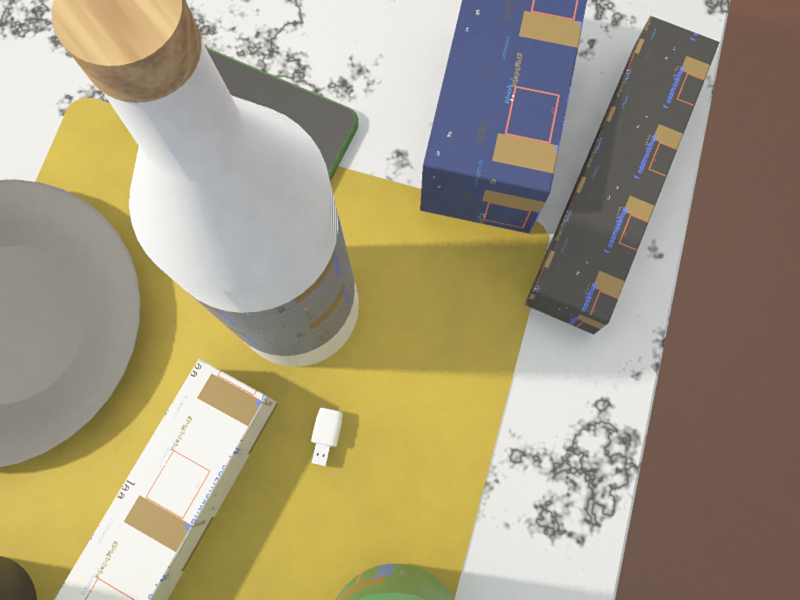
Operator: For this photo, is the bottle at (219, 182) or the box at (622, 177) closer to the camera?
Robot: the bottle
Operator: For this photo, is the plug at (325, 434) or the spot at (725, 75) closer to the camera?
Robot: the plug at (325, 434)
Operator: For this photo, is the spot at (658, 392) or the spot at (42, 385) closer to the camera?
Robot: the spot at (42, 385)
Operator: For this photo, is the spot at (217, 24) or the spot at (183, 442) closer to the camera?
Robot: the spot at (183, 442)
Operator: How far is the spot at (105, 411) from me, looking through this camera?
Robot: 45.0 centimeters
Operator: What's the distance to the spot at (546, 317) from the camera position?
Robot: 46.4 centimeters
